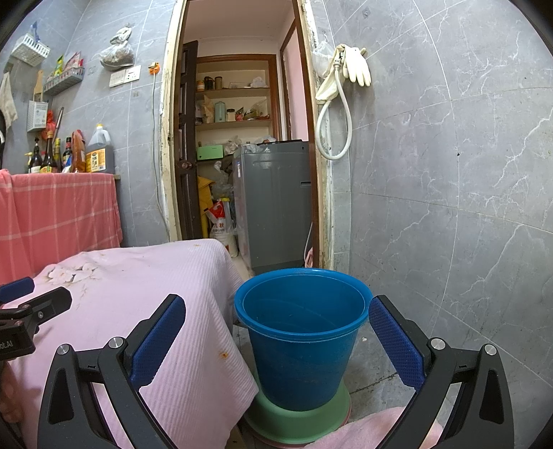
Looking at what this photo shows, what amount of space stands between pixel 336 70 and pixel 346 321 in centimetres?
92.4

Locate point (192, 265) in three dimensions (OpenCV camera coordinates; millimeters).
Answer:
(-134, 65, 329)

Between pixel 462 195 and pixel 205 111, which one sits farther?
pixel 205 111

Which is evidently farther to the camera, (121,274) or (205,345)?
(121,274)

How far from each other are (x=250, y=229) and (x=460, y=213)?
1.115 metres

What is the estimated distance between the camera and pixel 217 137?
6.741ft

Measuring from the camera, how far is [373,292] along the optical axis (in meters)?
0.870

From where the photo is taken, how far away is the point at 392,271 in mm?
736

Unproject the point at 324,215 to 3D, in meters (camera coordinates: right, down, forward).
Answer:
(0.229, -0.043, 1.038)

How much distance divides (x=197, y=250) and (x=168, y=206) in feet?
1.881

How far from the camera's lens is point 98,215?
0.596 metres

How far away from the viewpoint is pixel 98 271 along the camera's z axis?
0.909 feet

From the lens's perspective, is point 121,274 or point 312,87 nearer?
point 121,274

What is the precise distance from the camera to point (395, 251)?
71.8 centimetres

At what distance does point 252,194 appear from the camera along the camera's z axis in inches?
51.15

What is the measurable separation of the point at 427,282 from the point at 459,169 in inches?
13.93

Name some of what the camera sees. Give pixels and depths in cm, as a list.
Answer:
- grey washer [276, 205]: 134.9 cm
- blue bucket [301, 337]: 28.2 cm
- hose [349, 126]: 84.4 cm

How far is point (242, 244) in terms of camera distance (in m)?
1.602
